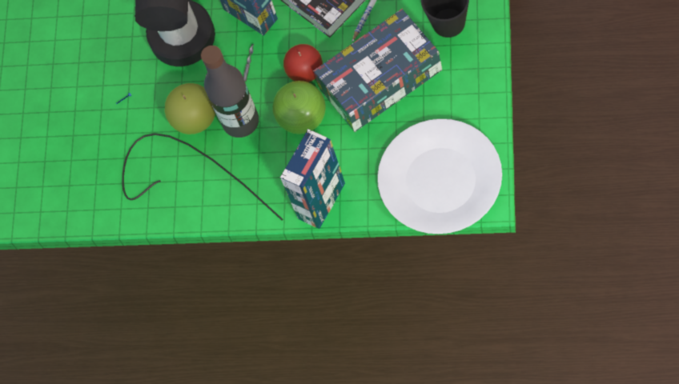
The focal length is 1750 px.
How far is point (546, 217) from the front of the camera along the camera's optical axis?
3.599m

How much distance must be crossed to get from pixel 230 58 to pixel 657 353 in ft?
3.835

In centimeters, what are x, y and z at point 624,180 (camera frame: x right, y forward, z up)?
(58.8, 360.6, 2.4)

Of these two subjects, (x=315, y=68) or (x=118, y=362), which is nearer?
(x=315, y=68)

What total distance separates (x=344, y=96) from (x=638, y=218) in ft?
3.615

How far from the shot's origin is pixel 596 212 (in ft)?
11.773

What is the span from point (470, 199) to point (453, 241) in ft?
3.159

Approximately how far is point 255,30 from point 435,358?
98.0cm

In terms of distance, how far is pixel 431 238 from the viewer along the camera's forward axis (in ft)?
11.857

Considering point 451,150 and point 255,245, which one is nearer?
point 451,150

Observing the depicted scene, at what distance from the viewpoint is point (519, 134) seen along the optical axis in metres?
3.676

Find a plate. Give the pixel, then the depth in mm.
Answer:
(439, 176), 2670 mm

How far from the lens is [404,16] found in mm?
2709

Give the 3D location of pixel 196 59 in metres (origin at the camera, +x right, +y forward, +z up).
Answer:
(-0.228, 2.792, 0.211)

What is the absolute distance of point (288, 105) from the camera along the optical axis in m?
2.672

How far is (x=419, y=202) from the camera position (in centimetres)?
265.8

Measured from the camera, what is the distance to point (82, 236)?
271.5cm
